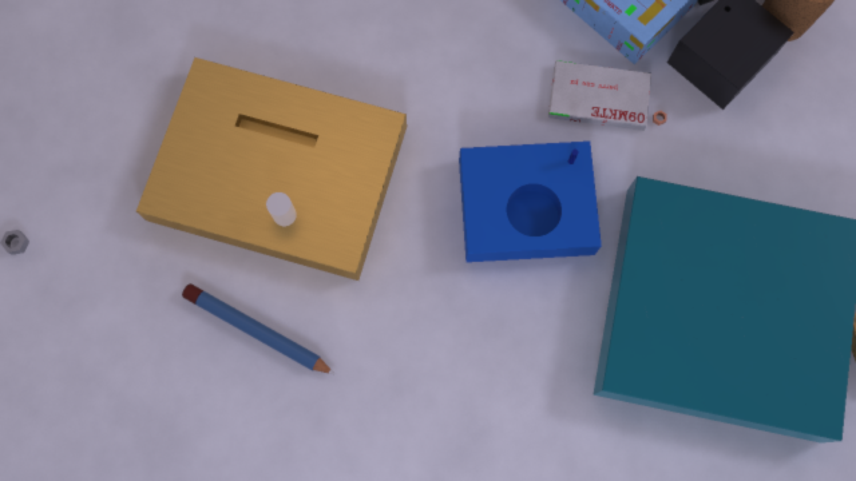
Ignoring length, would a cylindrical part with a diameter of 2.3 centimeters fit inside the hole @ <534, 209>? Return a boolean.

true

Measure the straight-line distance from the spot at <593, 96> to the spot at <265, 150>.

about 25.3 centimeters

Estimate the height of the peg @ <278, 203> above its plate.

about 2.8 centimeters

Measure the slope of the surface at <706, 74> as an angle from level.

about 89 degrees

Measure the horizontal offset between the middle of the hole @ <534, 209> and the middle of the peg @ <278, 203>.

about 18.1 centimeters

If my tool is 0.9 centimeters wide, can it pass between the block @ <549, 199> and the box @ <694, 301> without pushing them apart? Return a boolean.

true

